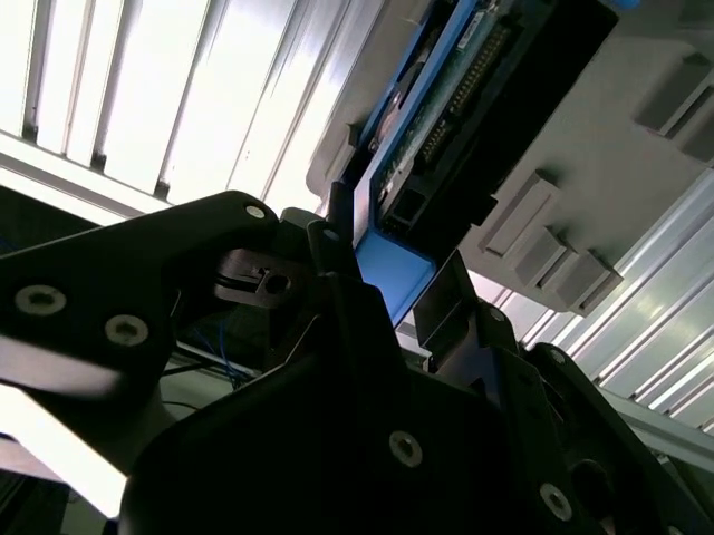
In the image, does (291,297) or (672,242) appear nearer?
(291,297)

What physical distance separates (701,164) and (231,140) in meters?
0.272

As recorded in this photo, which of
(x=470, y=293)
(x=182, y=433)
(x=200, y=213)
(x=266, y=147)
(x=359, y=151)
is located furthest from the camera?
(x=266, y=147)

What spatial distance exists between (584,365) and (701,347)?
0.088 m

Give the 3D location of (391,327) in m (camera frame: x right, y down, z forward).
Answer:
(0.007, 0.012, 0.088)

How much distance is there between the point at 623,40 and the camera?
0.221m

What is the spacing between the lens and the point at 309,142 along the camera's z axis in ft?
0.856

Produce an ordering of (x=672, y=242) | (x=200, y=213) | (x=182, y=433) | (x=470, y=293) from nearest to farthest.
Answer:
(x=182, y=433), (x=200, y=213), (x=470, y=293), (x=672, y=242)

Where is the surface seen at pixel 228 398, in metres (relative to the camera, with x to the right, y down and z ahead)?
(-0.020, 0.021, 0.069)

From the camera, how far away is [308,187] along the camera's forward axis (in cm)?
27.2

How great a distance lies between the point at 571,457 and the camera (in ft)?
0.317

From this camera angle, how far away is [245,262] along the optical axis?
0.335 feet

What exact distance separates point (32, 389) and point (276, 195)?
8.84 inches

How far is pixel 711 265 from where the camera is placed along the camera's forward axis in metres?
0.299

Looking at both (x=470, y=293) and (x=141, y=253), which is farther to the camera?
(x=470, y=293)

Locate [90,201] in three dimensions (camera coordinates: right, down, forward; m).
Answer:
(-0.170, -0.041, 0.281)

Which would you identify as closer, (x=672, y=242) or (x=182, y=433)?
(x=182, y=433)

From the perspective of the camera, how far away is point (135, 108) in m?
0.252

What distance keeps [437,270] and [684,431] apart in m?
0.403

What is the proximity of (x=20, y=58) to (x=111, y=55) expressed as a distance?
5.0cm

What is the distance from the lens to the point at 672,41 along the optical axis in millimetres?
222

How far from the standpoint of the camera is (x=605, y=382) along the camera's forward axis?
1.167 feet

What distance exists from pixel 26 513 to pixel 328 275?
2.136 meters
